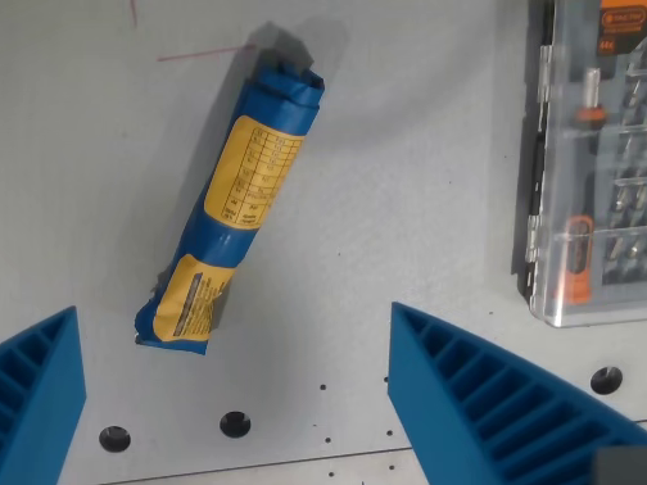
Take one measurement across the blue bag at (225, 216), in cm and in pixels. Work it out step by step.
True span ≈ 15.0 cm
Opposite edges: (164, 348), (295, 68)
Span in pixels = √((295 - 164)² + (348 - 68)²) = 309 px
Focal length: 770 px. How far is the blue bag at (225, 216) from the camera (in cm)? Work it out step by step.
Depth = focal length · true span / span in pixels = 770 · 15.0 / 309 = 37.4 cm
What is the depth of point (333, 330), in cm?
42.7
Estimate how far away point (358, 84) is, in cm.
36.8
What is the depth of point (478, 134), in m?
0.38
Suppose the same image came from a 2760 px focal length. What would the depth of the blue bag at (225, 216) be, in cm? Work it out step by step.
Depth = focal length · true span / span in pixels = 2760 · 15.0 / 309 = 134.0 cm
